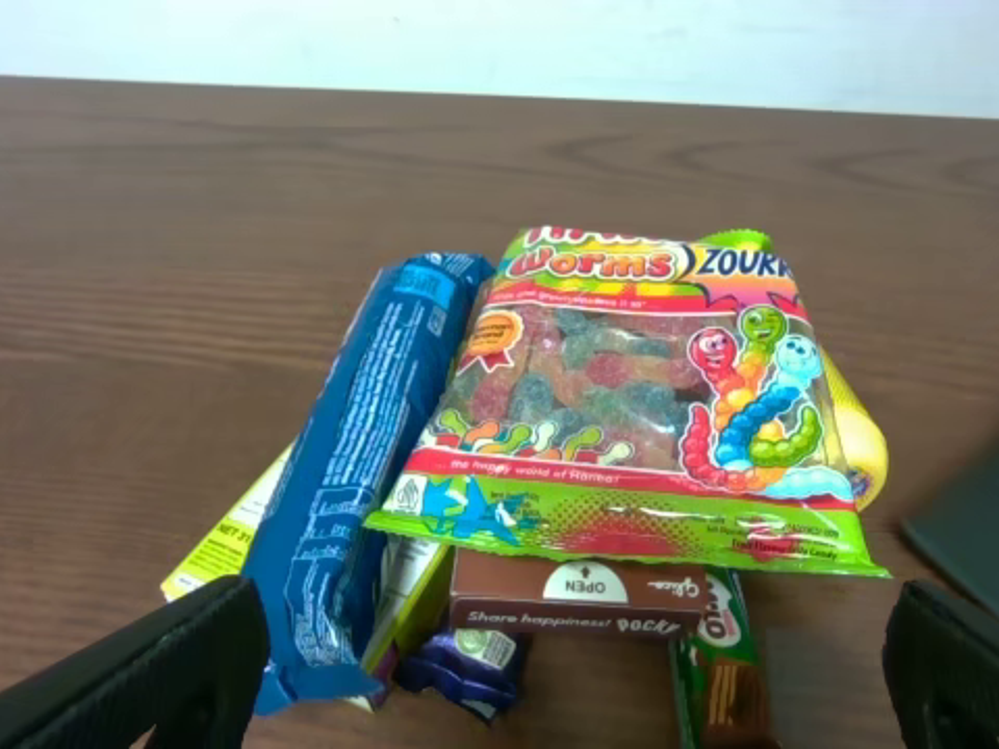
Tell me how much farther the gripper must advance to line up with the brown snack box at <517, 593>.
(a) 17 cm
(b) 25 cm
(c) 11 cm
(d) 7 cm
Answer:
d
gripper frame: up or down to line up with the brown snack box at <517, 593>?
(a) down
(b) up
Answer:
a
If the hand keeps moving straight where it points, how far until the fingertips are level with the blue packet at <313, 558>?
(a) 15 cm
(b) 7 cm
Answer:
b
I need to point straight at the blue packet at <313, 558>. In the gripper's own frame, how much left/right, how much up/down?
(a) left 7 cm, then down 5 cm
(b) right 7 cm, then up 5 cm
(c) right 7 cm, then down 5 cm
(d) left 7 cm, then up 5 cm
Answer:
a
